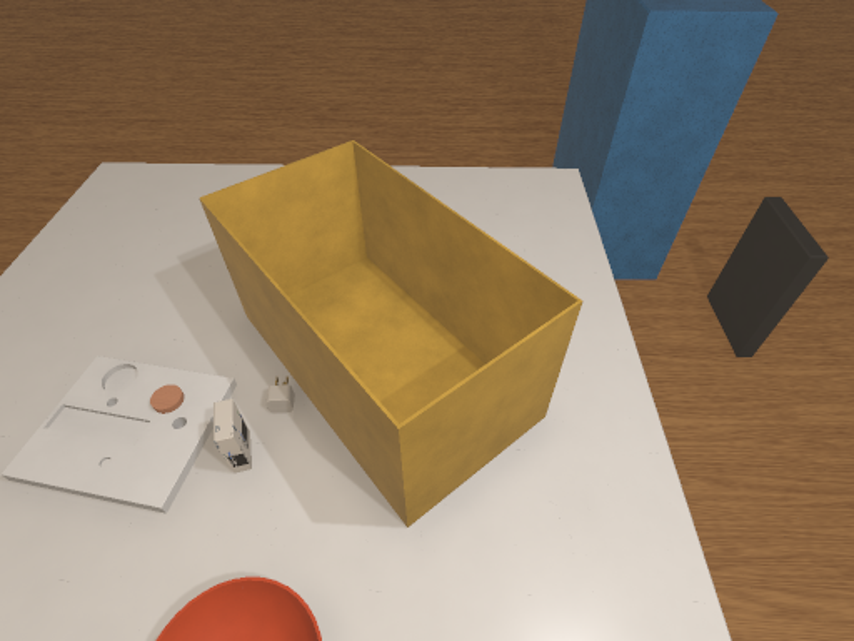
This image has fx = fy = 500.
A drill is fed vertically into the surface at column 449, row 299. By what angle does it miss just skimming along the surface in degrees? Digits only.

0

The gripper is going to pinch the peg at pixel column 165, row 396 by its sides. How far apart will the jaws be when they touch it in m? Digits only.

0.04

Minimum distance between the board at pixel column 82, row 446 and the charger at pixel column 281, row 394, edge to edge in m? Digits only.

0.05

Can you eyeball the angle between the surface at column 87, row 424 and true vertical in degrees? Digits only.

89

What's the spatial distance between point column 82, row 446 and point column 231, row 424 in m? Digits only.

0.20

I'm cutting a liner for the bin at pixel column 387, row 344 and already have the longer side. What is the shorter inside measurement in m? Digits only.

0.21

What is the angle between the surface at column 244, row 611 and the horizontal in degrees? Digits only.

41

